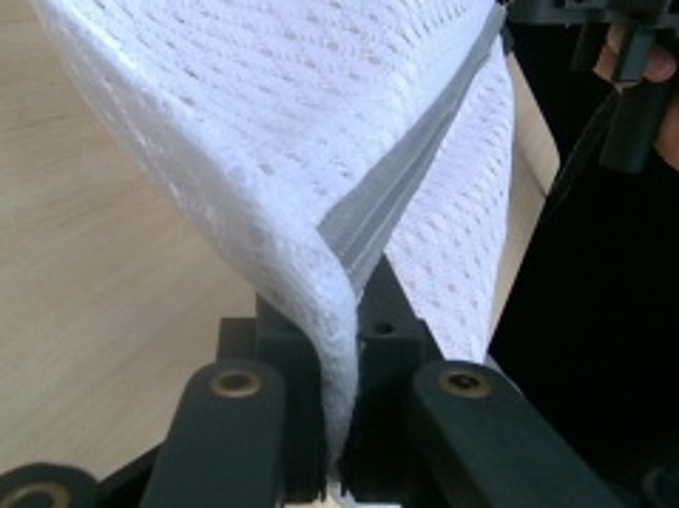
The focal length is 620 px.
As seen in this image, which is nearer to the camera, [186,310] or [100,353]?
[100,353]

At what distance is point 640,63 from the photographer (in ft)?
1.051

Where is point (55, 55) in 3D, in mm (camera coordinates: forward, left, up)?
(147, 72, 50)

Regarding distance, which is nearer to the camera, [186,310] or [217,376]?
[217,376]

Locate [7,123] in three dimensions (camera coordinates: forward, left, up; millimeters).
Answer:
(130, 75, 30)

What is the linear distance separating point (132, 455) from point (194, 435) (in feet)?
0.273

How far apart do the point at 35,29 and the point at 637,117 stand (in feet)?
1.040

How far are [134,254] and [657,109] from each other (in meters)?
0.307

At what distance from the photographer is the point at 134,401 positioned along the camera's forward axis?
138 millimetres

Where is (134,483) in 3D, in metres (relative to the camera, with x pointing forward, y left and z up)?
(0.064, 0.022, -0.025)

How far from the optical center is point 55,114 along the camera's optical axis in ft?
0.465

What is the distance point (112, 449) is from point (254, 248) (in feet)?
0.229

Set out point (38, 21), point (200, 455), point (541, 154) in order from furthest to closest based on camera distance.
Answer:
point (541, 154) → point (38, 21) → point (200, 455)

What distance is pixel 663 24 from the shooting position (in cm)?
29.6

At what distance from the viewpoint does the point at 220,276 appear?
175mm

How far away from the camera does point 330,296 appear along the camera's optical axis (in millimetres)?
85

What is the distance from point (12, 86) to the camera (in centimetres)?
13.4

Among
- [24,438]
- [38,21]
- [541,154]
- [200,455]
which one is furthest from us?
[541,154]

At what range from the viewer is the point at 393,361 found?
0.083 meters

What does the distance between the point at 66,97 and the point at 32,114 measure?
1.2 centimetres

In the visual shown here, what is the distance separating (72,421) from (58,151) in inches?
2.48

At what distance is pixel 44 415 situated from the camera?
0.390 feet

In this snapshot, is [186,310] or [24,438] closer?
[24,438]
